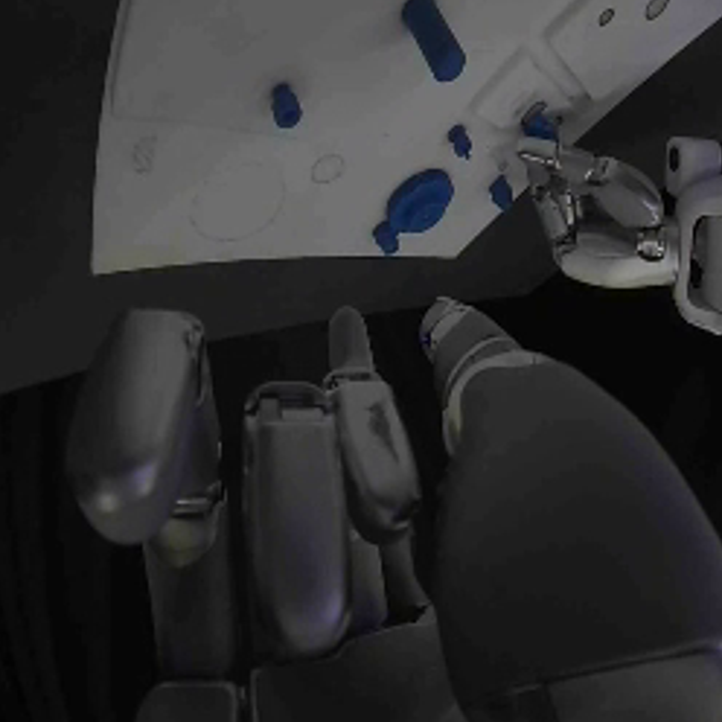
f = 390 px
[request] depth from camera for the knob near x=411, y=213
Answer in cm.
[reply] 32.2 cm
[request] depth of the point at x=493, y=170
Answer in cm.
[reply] 33.7 cm
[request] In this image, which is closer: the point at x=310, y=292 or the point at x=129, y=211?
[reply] the point at x=129, y=211
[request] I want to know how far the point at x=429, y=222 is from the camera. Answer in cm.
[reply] 33.9 cm
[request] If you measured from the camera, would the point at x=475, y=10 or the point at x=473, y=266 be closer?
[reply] the point at x=475, y=10
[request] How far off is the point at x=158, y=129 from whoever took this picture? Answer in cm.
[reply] 17.7 cm
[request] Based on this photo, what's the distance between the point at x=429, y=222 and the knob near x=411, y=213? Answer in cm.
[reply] 2.5 cm
